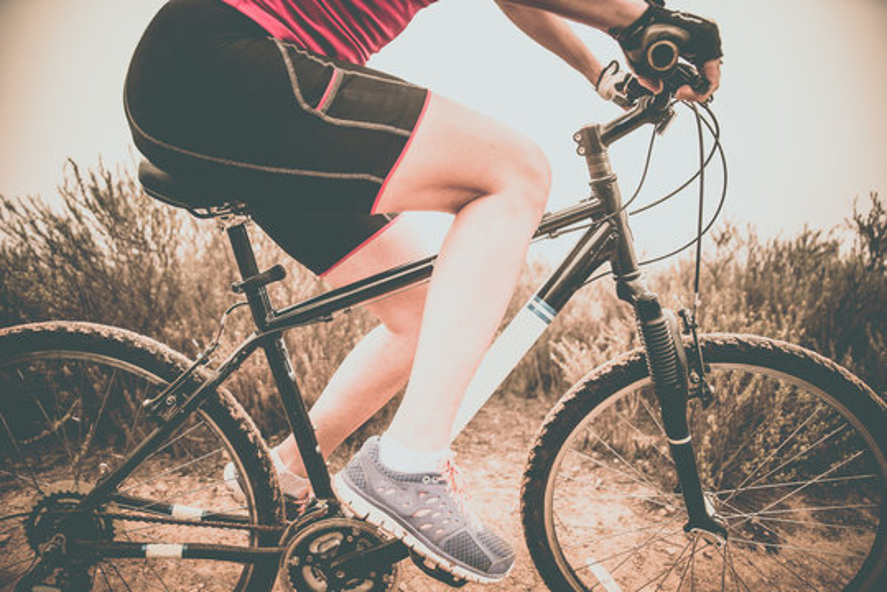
Let me know the depth of the gray sneaker at (423, 515). Reply in plain English.
I'd estimate 0.847 m.
Range to the white sock at (408, 456)? Reply in plain English.
Roughly 0.834 m from the viewpoint.
Is the bike seat tube nearer to the point the photo was taken from than point (171, 18)? (Y/N)
N.
